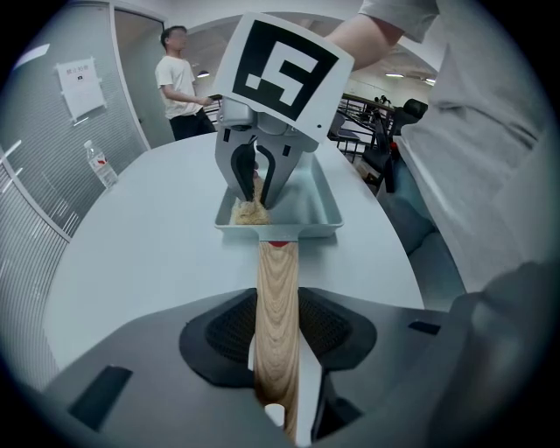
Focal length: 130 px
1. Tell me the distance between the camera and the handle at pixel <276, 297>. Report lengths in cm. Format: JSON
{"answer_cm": 9.7}
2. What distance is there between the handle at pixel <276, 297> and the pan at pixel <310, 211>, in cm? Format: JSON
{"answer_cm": 13.9}
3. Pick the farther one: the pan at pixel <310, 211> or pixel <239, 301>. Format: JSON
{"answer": "pan at pixel <310, 211>"}
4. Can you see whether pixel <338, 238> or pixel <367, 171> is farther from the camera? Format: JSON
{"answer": "pixel <367, 171>"}
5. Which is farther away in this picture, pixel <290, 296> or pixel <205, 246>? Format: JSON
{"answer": "pixel <205, 246>"}
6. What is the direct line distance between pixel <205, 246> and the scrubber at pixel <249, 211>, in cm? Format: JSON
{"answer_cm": 7.7}
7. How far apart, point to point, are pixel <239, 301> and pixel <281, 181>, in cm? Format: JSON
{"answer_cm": 13.3}
